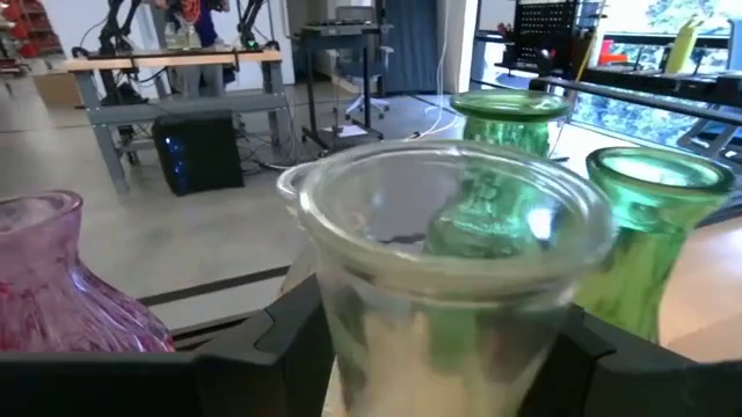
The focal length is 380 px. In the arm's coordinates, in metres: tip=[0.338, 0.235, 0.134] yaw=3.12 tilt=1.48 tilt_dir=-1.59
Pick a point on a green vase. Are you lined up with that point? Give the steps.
Green vase: pixel (666, 187)
Where the gripper would land if lowered vertically: (409, 277)
Gap right in the picture: about 0.066 m
Gap up in the picture: about 0.000 m
Picture right, in the arm's axes = (cos(yaw), sin(yaw)) = (cos(3.12), sin(3.12)) = (-1.000, 0.022)
Picture up, in the arm's axes = (-sin(yaw), cos(yaw)) = (-0.022, -1.000)
Move = gap right * picture right + gap up * picture up = 0.066 * (-1.000, 0.022) + 0.000 * (-0.022, -1.000) = (-0.066, 0.001) m
Target = tip + move = (0.338, 0.235) + (-0.066, 0.001) = (0.272, 0.236) m
Length of the move = sqrt((-0.066)^2 + 0.001^2) = 0.066 m
Lined up (within 0.02 m)? 0.066 >= 0.02, so no
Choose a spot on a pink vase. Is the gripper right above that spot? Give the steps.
Pink vase: pixel (65, 313)
Where the gripper would land if lowered vertically: (409, 277)
Gap right in the picture: about -0.119 m
Gap up in the picture: about 0.011 m, after correcting for the viewing angle (in raw pixels, the point is below the landing spot)
Picture right, in the arm's axes = (cos(yaw), sin(yaw)) = (cos(3.12), sin(3.12)) = (-1.000, 0.022)
Picture up, in the arm's axes = (-sin(yaw), cos(yaw)) = (-0.022, -1.000)
Move = gap right * picture right + gap up * picture up = -0.119 * (-1.000, 0.022) + 0.011 * (-0.022, -1.000) = (0.119, -0.014) m
Target = tip + move = (0.338, 0.235) + (0.119, -0.014) = (0.457, 0.221) m
Length of the move = sqrt(0.119^2 + (-0.014)^2) = 0.120 m
Lined up (within 0.02 m)? 0.120 >= 0.02, so no
